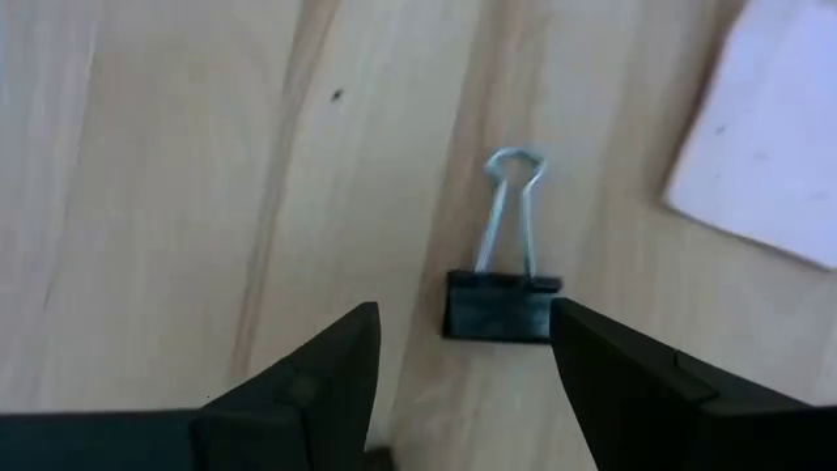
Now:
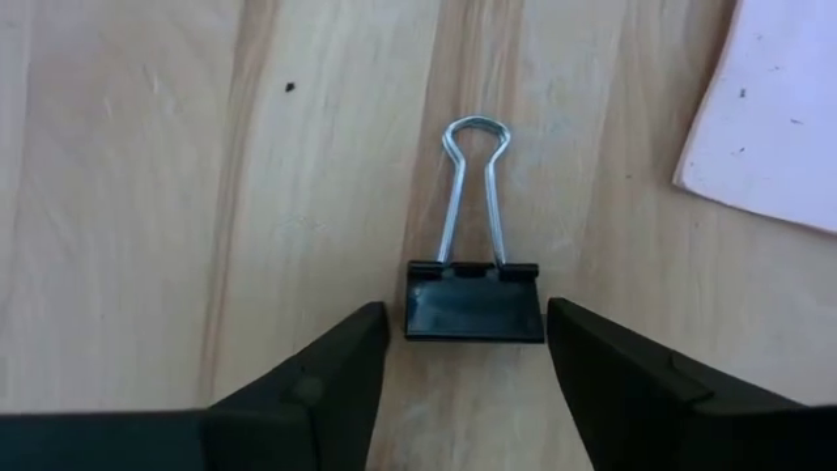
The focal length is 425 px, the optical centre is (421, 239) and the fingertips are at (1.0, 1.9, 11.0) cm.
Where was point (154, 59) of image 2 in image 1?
[214, 62]
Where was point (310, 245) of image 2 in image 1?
[345, 240]
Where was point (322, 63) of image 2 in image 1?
[367, 76]
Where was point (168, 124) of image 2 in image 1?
[222, 123]
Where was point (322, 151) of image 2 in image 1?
[361, 155]
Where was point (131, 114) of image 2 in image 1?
[188, 111]
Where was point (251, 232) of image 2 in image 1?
[291, 226]
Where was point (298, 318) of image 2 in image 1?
[331, 304]
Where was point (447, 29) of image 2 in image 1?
[478, 57]
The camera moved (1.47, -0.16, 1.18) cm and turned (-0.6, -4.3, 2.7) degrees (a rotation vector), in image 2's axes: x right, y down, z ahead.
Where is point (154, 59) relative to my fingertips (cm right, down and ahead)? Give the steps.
In image 1: (214, 62)
Lens distortion: small
With the camera's turn undone = (214, 62) rotated by (0.6, 4.3, -2.7) degrees = (244, 72)
Parallax in x = 244 - 154 = 90 px
Pixels from centre = 244 - 421 = -177 px
Depth = (focal length · move right - pixels from centre · move ahead) / parallax = (425 · 1.47 - (-177) · 1.18) / 90 = (624.75 - (-208.86)) / 90 = 833.61 / 90 = 9.3 cm
Right of the camera = (x - centre x) · depth / focal length = (154 - 421) · 9.3 / 425 = -5.8 cm
Down from the camera = (y - centre y) · depth / focal length = (59 - 239) · 9.3 / 425 = -3.9 cm
From the fingertips = (right, down, depth) - fingertips = (-5.8, -3.9, 9.3) - (1.0, 1.9, 11.0) = (-6.8, -5.8, -1.7) cm
Would closing now pinch that exact spot? no
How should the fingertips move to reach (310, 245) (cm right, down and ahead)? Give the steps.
In image 1: (345, 240)
Lens distortion: small
With the camera's turn undone = (345, 240) rotated by (0.6, 4.3, -2.7) degrees = (378, 238)
Parallax in x = 378 - 310 = 68 px
Pixels from centre = 378 - 421 = -43 px
Depth = (focal length · move right - pixels from centre · move ahead) / parallax = (425 · 1.47 - (-43) · 1.18) / 68 = (624.75 - (-50.74)) / 68 = 675.49 / 68 = 9.9 cm
Right of the camera = (x - centre x) · depth / focal length = (310 - 421) · 9.9 / 425 = -2.6 cm
Down from the camera = (y - centre y) · depth / focal length = (245 - 239) · 9.9 / 425 = 0.1 cm
From the fingertips = (right, down, depth) - fingertips = (-2.6, 0.1, 9.9) - (1.0, 1.9, 11.0) = (-3.6, -1.8, -1.1) cm
Would closing now pinch that exact spot? no
